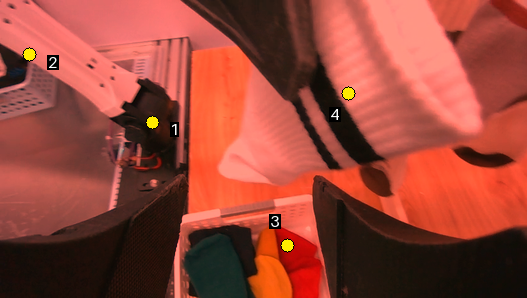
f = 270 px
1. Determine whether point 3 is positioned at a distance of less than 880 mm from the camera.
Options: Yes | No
Yes
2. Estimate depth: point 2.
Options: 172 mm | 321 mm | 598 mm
321 mm
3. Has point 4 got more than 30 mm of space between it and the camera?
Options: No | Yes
Yes
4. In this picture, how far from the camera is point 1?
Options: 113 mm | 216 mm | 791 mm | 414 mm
414 mm
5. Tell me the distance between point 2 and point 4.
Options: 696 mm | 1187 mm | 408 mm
408 mm
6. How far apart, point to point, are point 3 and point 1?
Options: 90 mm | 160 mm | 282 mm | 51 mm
282 mm
